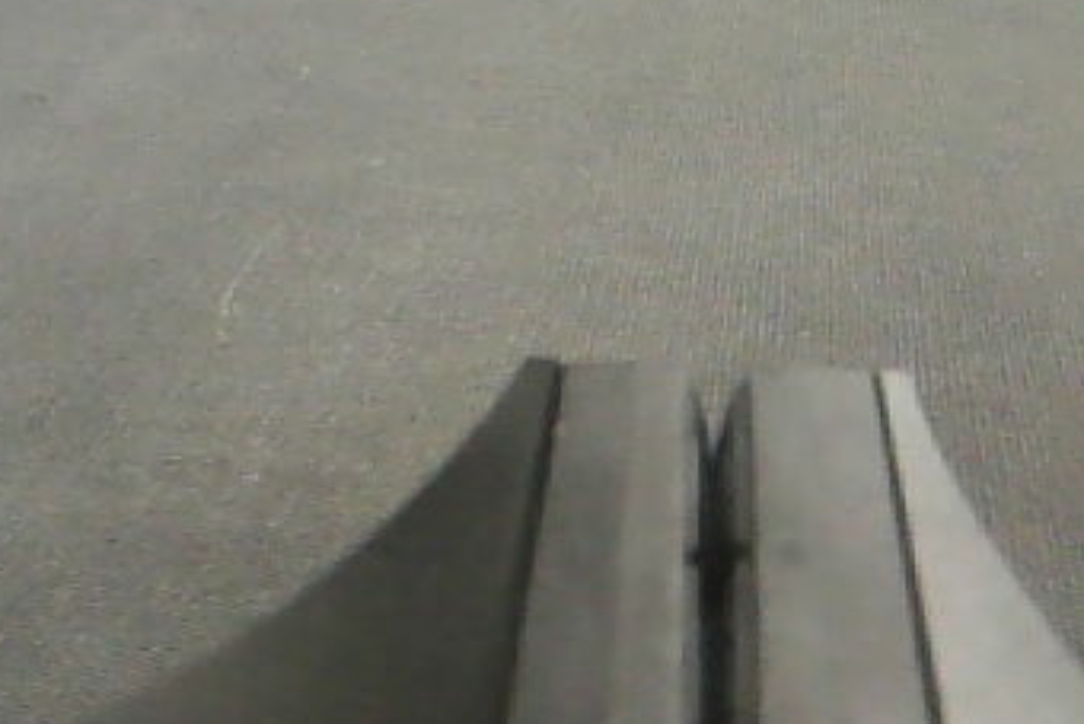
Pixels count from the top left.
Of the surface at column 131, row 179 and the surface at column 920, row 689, the surface at column 131, row 179 is lower.
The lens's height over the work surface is 210 millimeters.
